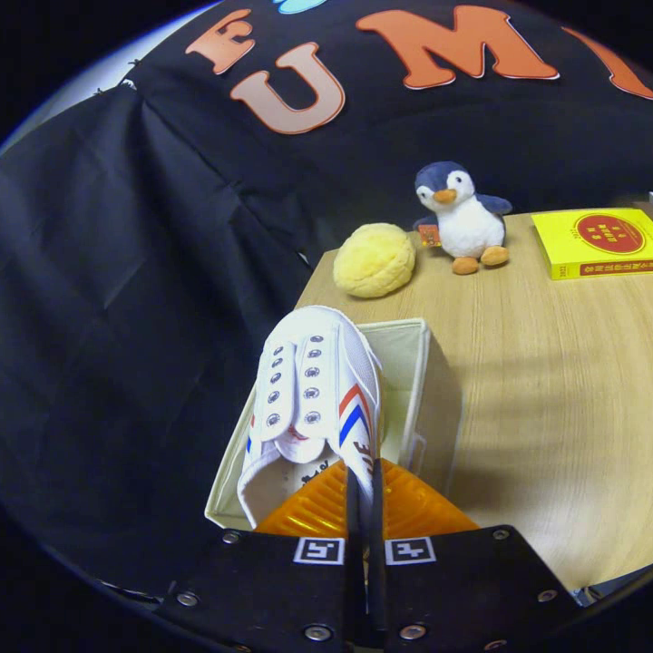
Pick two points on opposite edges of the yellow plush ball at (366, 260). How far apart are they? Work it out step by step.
Actual size ≈ 14.3 cm
Opposite edges: (335, 260), (414, 260)
Apparent size = 414 - 335 = 79 px
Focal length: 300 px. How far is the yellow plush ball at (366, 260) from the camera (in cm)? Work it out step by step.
Distance from the camera = focal length * actual size / apparent size = 300 * 14.3 / 79 = 54.3 cm
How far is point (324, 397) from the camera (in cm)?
15.3
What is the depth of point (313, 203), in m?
0.851
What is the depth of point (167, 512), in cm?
61.9
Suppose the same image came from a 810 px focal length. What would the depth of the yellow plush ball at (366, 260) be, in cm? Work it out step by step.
Distance from the camera = focal length * actual size / apparent size = 810 * 14.3 / 79 = 146.6 cm
